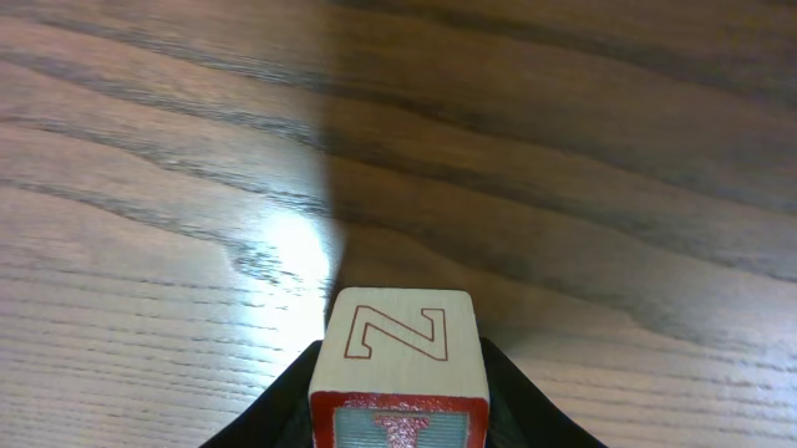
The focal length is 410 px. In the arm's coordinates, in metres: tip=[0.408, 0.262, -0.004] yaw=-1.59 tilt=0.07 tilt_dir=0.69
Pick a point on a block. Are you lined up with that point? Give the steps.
Block: pixel (400, 393)
Spot straight below the gripper: (395, 353)
Offset right in the image ≈ 0.003 m
Offset up in the image ≈ 0.016 m, after correcting for the viewing angle (in raw pixels, the point is below the landing spot)
Image right, in the arm's axes = (cos(yaw), sin(yaw)) = (cos(-1.59), sin(-1.59)) = (-0.019, -1.000)
Image up, in the arm's axes = (-sin(yaw), cos(yaw)) = (1.000, -0.019)
Move = offset right × image right + offset up × image up = 0.003 × (-0.019, -1.000) + 0.016 × (1.000, -0.019) = (0.016, -0.003) m
Goal = tip + move = (0.408, 0.262) + (0.016, -0.003) = (0.424, 0.259) m
Distance to move = √(0.016² + (-0.003)²) = 0.016 m
Lined up (within 0.02 m)? 0.016 < 0.02, so yes
